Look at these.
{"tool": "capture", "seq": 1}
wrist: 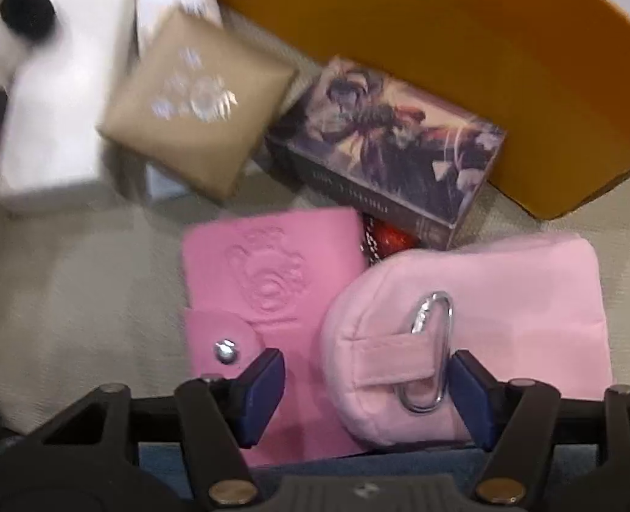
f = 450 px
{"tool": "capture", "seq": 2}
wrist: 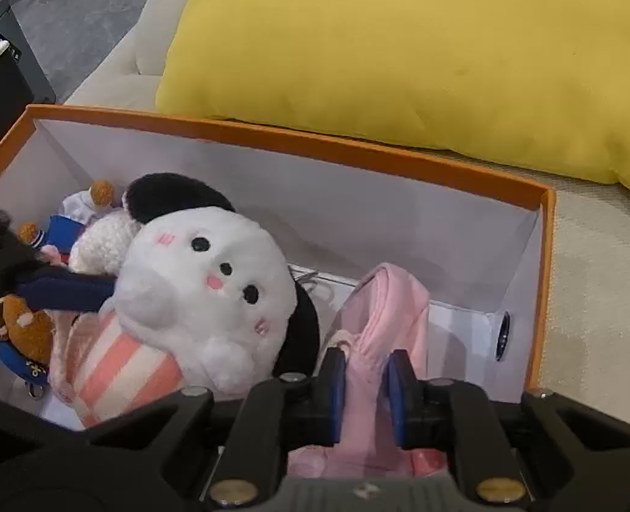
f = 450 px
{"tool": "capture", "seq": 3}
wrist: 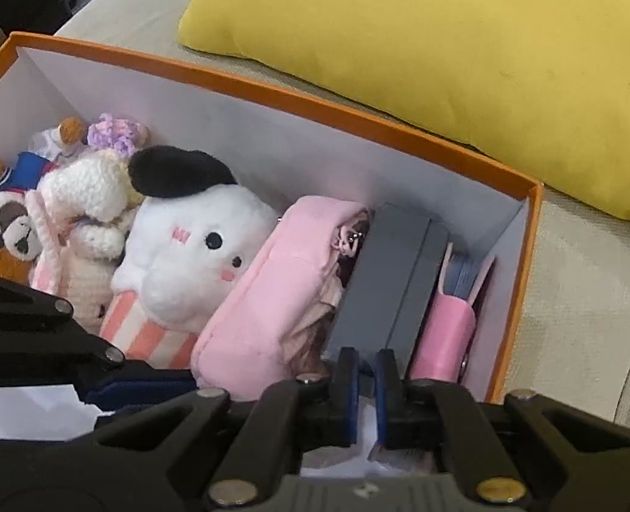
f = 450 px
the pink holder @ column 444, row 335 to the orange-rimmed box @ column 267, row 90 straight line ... 122 mm
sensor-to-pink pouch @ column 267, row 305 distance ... 174 mm
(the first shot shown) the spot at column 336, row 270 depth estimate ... 172 mm
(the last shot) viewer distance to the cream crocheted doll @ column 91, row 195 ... 204 mm
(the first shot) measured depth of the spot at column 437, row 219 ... 161 mm
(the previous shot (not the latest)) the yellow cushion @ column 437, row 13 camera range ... 259 mm
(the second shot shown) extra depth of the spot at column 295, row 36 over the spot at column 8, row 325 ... 86 mm
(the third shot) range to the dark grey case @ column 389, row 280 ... 185 mm
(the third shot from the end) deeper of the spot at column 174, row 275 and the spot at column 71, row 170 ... the spot at column 174, row 275
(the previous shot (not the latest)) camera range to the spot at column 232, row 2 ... 311 mm
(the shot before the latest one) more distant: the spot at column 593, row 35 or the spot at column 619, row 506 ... the spot at column 593, row 35
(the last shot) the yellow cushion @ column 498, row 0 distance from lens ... 238 mm
